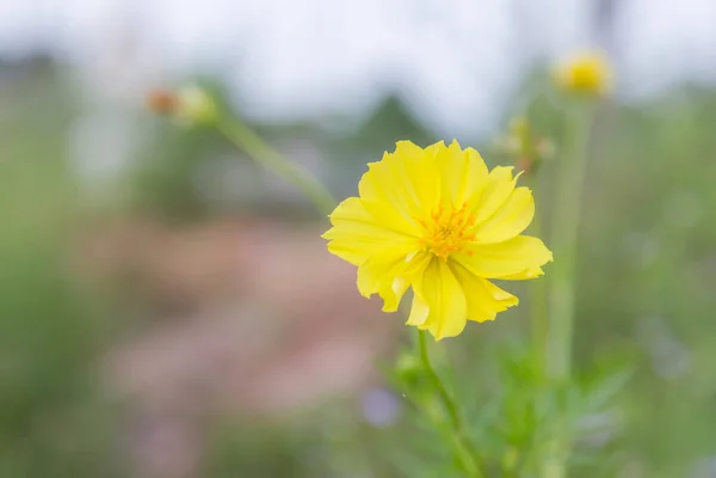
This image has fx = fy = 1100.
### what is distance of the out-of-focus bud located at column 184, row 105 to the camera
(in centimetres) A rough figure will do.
32 centimetres

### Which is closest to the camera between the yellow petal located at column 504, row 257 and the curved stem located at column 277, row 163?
The yellow petal

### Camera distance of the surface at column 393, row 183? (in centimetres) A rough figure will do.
23 centimetres

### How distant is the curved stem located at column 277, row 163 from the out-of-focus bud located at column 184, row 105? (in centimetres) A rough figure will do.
4 centimetres

